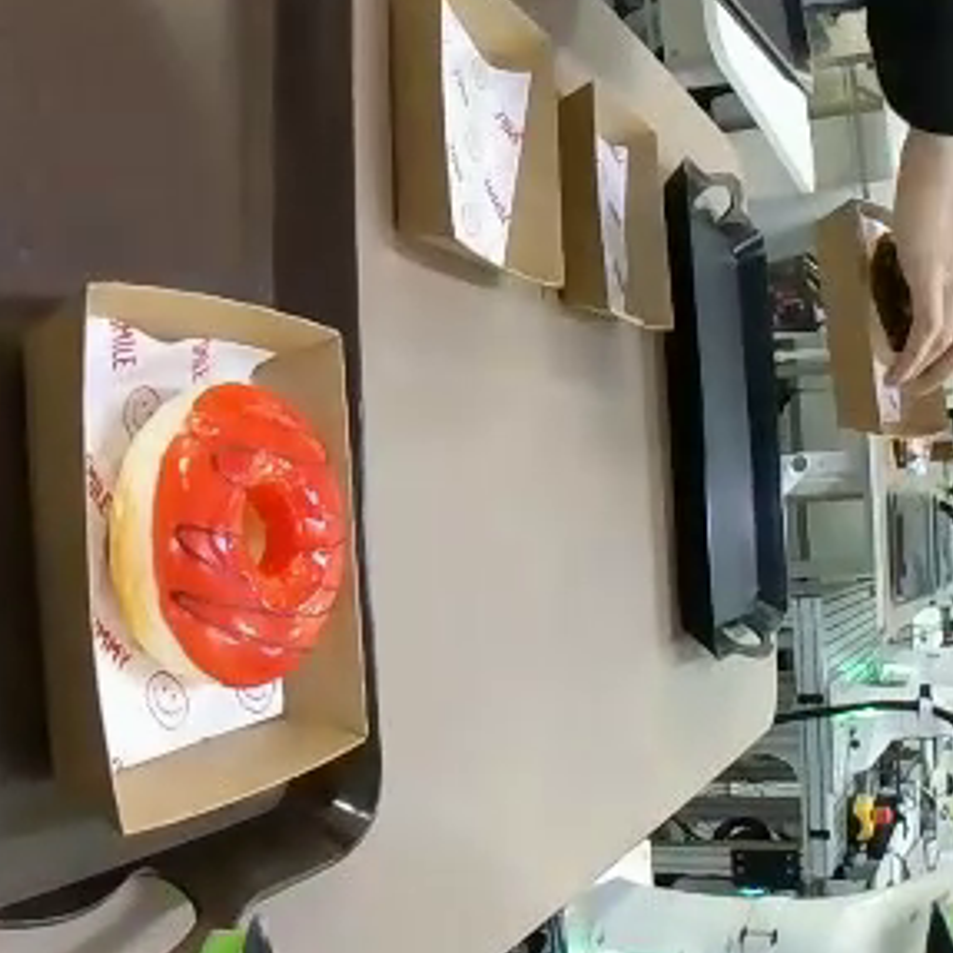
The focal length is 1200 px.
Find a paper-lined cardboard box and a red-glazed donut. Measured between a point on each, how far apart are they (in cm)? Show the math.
Paper-lined cardboard box: at (596, 254), depth ≈ 69.0 cm
Red-glazed donut: at (247, 529), depth ≈ 36.0 cm
Offset in the image plane ≈ 20.0 cm
Depth offset = 69.0 − 36.0 = 33.0 cm
Distance = √(offset in the image plane² + depth offset²) = √(20.0² + 33.0²) = 38.6 cm
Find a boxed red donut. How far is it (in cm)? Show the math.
Location: (187, 413)
Edges: (179, 295), (213, 808)
Apparent size = √((213 − 179)² + (808 − 295)²) = 514 px
True size ≈ 15.3 cm
Distance = focal length × true size ÷ apparent size = 1200 × 15.3 ÷ 514 = 35.7 cm
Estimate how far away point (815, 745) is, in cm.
242.9
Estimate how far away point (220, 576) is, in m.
0.33
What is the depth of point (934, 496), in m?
2.87
